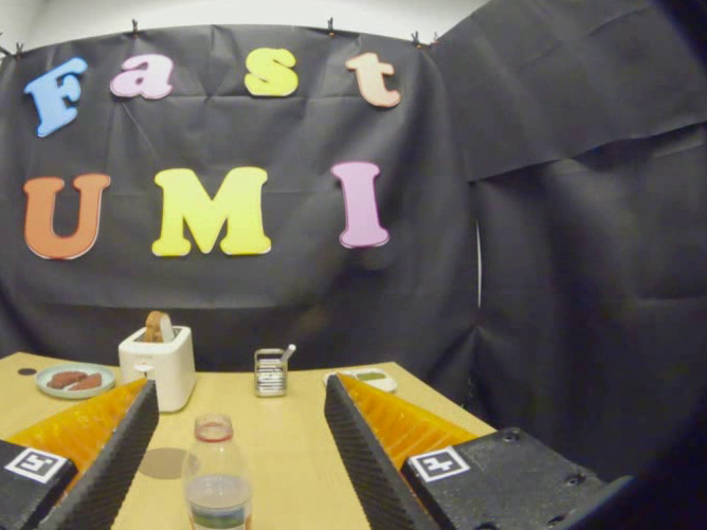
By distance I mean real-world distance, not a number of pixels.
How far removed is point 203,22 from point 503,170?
4.458 feet

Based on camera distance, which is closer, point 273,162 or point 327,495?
point 327,495

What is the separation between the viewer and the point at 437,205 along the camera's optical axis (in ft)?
3.717

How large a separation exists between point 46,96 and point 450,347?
5.988 ft

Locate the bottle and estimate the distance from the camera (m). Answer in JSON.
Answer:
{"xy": [218, 482], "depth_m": 0.228}

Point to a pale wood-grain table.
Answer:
(294,509)

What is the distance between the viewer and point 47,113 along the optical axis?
2.531 ft

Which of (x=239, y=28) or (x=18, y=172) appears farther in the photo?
(x=239, y=28)

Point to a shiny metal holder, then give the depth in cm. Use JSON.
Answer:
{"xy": [271, 370], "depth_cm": 72.7}

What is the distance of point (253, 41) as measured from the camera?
1034mm

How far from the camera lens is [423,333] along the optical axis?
1.094 meters

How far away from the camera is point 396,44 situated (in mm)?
1195

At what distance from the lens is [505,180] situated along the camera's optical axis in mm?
1031

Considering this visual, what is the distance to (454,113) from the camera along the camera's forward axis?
1189 millimetres

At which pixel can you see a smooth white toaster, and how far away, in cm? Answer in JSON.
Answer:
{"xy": [159, 366], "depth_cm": 54.0}

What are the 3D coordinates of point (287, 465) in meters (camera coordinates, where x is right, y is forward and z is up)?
(-0.070, 0.436, -0.348)

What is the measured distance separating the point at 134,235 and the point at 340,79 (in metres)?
0.945

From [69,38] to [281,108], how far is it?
1.187 metres

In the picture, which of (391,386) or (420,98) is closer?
(391,386)

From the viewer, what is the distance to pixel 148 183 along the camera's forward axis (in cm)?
87.9

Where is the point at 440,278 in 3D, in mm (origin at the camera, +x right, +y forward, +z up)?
(289, 1113, -52)
